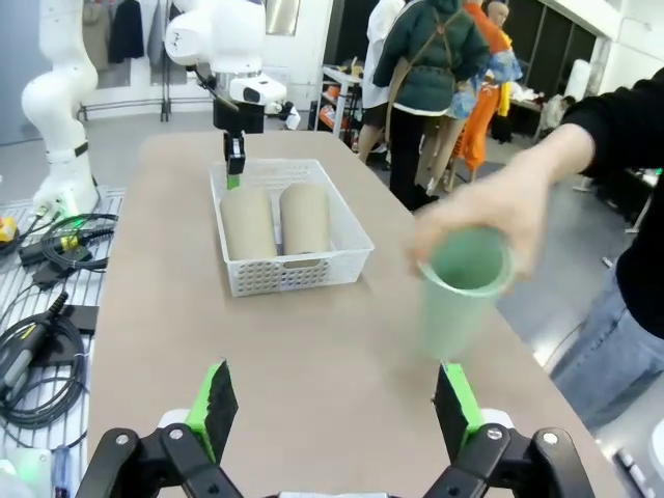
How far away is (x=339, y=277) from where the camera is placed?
22.04 inches

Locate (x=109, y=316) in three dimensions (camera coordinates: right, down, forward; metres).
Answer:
(-0.303, 0.075, 0.445)

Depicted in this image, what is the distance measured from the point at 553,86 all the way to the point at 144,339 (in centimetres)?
655.7

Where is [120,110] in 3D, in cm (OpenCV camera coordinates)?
(-238.7, -169.7, 353.0)

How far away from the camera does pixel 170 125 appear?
345.1 centimetres

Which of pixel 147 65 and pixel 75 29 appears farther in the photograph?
pixel 147 65

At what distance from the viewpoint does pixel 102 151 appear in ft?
9.181

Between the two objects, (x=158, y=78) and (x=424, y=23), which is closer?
(x=424, y=23)

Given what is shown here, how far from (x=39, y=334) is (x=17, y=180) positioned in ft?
9.493

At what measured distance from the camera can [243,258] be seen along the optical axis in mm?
506

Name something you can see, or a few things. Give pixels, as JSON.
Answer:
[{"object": "mint cup", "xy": [458, 307]}]

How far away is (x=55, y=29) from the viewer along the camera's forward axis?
0.534 m

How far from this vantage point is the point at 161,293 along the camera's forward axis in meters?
0.498

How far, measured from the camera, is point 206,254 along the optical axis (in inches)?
22.97

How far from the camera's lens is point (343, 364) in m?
0.455

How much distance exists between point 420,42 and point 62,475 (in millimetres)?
2159

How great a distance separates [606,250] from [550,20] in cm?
382.7
